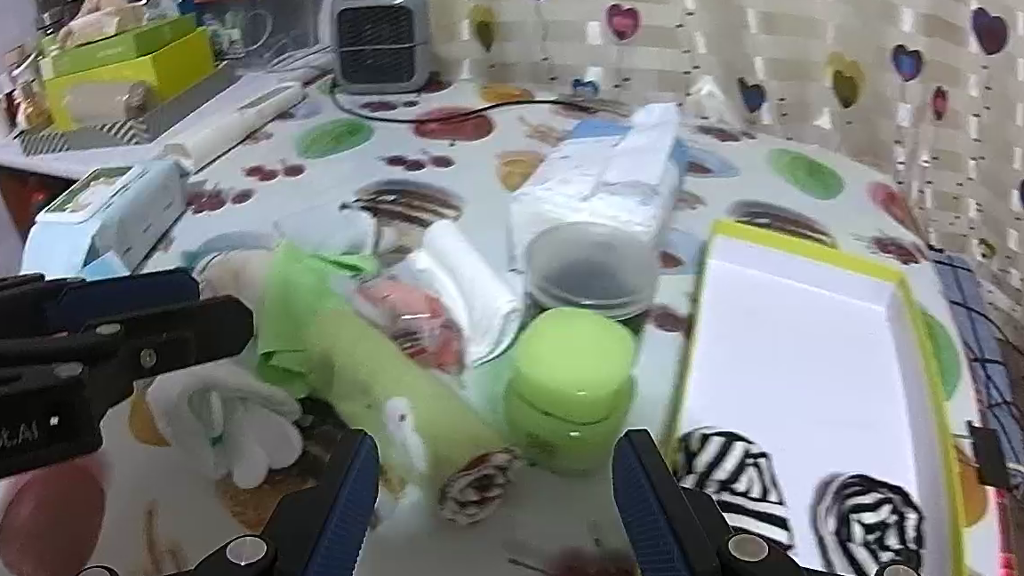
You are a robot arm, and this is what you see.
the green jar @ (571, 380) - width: 5.1 cm
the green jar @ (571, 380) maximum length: 7.3 cm
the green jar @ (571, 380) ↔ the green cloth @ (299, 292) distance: 15.3 cm
